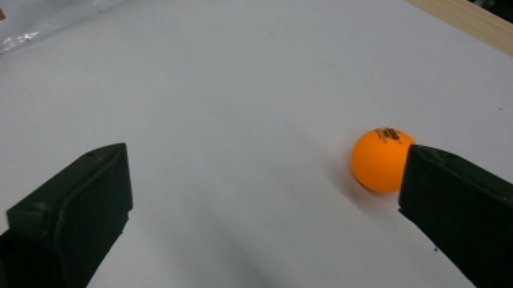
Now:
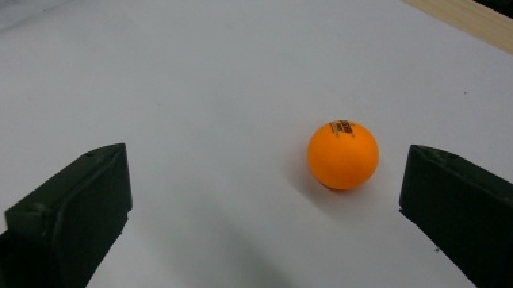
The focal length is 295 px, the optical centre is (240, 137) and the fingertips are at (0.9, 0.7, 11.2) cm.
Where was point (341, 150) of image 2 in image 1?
[386, 155]
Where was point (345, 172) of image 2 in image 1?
[391, 176]
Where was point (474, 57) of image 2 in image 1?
[508, 75]
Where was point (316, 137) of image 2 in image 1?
[360, 142]
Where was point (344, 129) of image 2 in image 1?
[391, 135]
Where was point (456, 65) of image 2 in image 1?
[491, 82]
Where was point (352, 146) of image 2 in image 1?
[398, 152]
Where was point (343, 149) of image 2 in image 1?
[388, 154]
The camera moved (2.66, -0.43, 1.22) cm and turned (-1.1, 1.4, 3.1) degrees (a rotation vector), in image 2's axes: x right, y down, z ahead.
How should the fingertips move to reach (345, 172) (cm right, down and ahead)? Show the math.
Same point in image 1: (391, 176)
Lens distortion: small
Without the rotation = (391, 176) rotated by (1.1, -1.4, -3.1) degrees = (383, 162)
Disparity in x = 383 − 345 = 38 px
Pixels from centre = 383 − 240 = 143 px
Depth = (focal length × move right − pixels from centre × move ahead) ÷ disparity = (295 × 2.66 − 143 × 1.22) ÷ 38 = (784.7 − 174.46) ÷ 38 = 610.24 ÷ 38 = 16.1 cm
Right of the camera = (x − centre x) × depth ÷ focal length = (345 − 240) × 16.1 ÷ 295 = 5.7 cm
Down from the camera = (y − centre y) × depth ÷ focal length = (172 − 137) × 16.1 ÷ 295 = 1.9 cm
Offset = (right, down, depth) − fingertips = (5.7, 1.9, 16.1) − (0.9, 0.7, 11.2) = (4.8, 1.2, 4.9) cm
Would the fingertips close on that exact spot? no
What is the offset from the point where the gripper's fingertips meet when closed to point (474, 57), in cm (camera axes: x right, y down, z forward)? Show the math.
Same point in image 1: (508, 75)
Lens distortion: small
Without the rotation = (508, 75) rotated by (1.1, -1.4, -3.1) degrees = (493, 56)
Disparity in x = 493 − 474 = 19 px
Pixels from centre = 493 − 240 = 253 px
Depth = (focal length × move right − pixels from centre × move ahead) ÷ disparity = (295 × 2.66 − 253 × 1.22) ÷ 19 = (784.7 − 308.66) ÷ 19 = 476.04 ÷ 19 = 25.1 cm
Right of the camera ≈ 20.1 cm
Down from the camera ≈ -6.9 cm
Offset = (right, down, depth) − fingertips = (20.1, -6.9, 25.1) − (0.9, 0.7, 11.2) = (19.2, -7.6, 13.9) cm
Would the fingertips close on that exact spot? no
